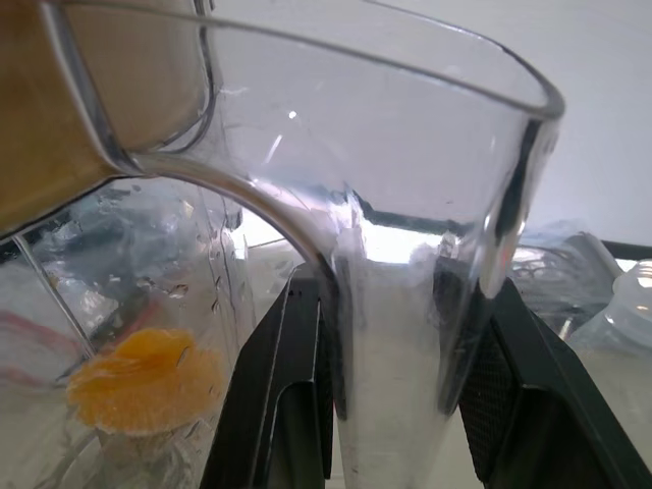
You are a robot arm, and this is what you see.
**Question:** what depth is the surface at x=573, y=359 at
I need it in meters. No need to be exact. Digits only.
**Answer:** 0.07

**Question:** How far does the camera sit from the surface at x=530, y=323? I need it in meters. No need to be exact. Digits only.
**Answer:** 0.07

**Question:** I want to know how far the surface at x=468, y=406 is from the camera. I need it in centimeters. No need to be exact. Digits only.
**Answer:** 8

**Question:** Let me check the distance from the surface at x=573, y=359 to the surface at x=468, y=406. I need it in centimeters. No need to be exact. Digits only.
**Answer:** 2

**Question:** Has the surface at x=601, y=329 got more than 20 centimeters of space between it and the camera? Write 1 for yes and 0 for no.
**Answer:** 1

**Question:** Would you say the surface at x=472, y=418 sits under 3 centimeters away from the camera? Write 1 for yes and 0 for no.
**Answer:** 0

